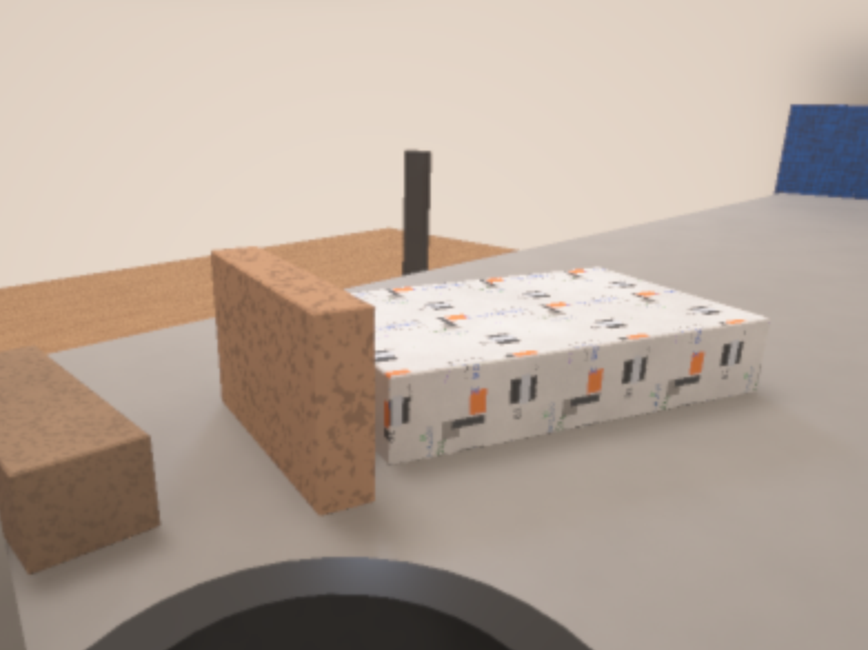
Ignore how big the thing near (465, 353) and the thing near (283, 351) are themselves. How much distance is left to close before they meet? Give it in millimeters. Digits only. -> 18
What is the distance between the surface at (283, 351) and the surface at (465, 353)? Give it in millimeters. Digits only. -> 83
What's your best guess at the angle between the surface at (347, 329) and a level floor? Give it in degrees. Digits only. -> 90
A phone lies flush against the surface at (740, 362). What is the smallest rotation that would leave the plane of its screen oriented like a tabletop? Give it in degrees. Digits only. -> 90
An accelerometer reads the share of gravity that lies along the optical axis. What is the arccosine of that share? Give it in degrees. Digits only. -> 73
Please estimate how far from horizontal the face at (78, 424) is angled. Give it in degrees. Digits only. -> 0
